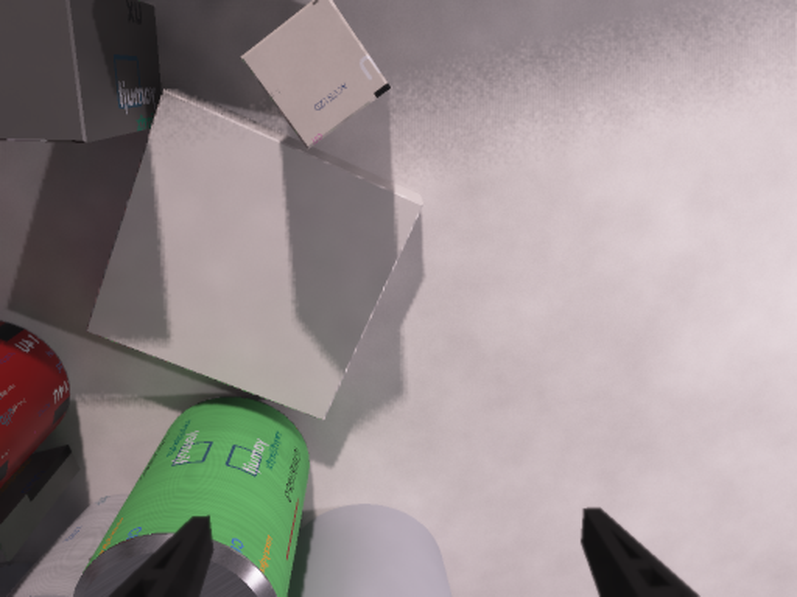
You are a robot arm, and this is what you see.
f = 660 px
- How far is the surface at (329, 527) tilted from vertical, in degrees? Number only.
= 5
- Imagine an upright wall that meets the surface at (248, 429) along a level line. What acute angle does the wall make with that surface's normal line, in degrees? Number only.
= 90
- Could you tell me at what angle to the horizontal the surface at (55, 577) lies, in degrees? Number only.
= 86
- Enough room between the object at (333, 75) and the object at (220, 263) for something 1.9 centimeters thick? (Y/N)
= N
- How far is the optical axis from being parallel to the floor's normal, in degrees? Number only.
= 19
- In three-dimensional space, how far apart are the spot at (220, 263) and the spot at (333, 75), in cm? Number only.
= 11.3
